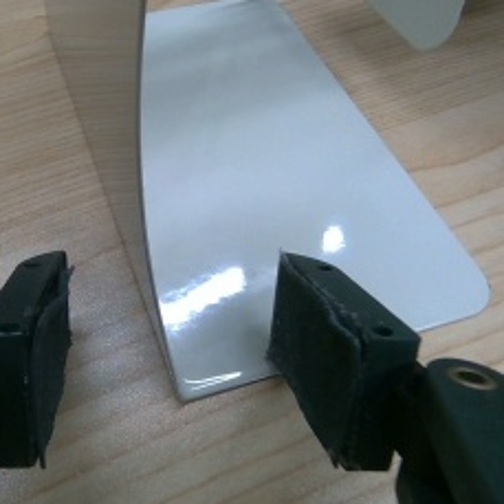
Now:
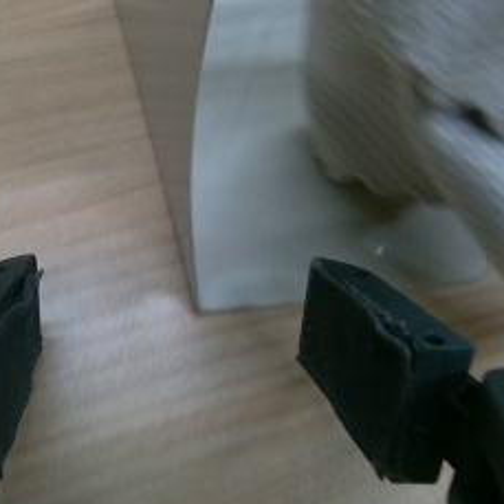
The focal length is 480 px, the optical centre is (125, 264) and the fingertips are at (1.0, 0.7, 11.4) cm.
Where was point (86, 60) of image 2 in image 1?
[35, 110]
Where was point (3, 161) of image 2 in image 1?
out of view
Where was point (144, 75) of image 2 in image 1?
[91, 122]
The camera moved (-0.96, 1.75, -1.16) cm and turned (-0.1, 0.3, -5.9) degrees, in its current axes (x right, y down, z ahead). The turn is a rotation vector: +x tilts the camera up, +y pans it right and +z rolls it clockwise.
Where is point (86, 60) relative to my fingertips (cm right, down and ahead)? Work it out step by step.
In image 1: (35, 110)
Lens distortion: small
Without the rotation = (35, 110) rotated by (0.1, -0.3, 5.9) degrees = (49, 100)
Parallax in y = 100 - 60 = 40 px
Pixels from centre = 100 - 264 = -164 px
Depth = (focal length · move down - pixels from centre · move ahead) / parallax = (480 · 1.75 - (-164) · (-1.16)) / 40 = (840 - 190.24) / 40 = 649.76 / 40 = 16.2 cm
Right of the camera = (x - centre x) · depth / focal length = (86 - 125) · 16.2 / 480 = -1.3 cm
Down from the camera = (y - centre y) · depth / focal length = (60 - 264) · 16.2 / 480 = -6.9 cm
From the fingertips = (right, down, depth) - fingertips = (-1.3, -6.9, 16.2) - (1.0, 0.7, 11.4) = (-2.3, -7.6, 4.8) cm
Between the fingers? no
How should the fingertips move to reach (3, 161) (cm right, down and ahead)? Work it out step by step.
In image 1: out of view, so can't triangulate
Estimated depth ≈ 13.5 cm
Right of the camera = (x - centre x) · depth / focal length = (3 - 125) · 13.5 / 480 = -3.4 cm
Down from the camera = (y - centre y) · depth / focal length = (161 - 264) · 13.5 / 480 = -2.9 cm
From the fingertips = (right, down, depth) - fingertips = (-3.4, -2.9, 13.5) - (1.0, 0.7, 11.4) = (-4.4, -3.6, 2.1) cm
Between the fingers? no
